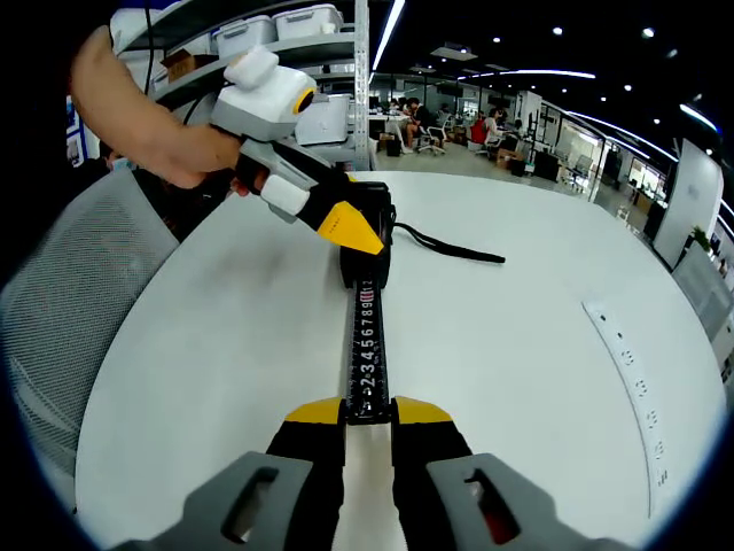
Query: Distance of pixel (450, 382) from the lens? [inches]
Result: 6.2 inches
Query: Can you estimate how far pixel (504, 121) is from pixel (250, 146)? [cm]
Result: 599.5 centimeters
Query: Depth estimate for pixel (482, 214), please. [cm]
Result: 36.7 centimeters
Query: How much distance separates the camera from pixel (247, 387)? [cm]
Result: 15.1 centimeters
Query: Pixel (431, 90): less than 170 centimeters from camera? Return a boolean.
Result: false
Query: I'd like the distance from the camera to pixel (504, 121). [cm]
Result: 391.2 centimeters
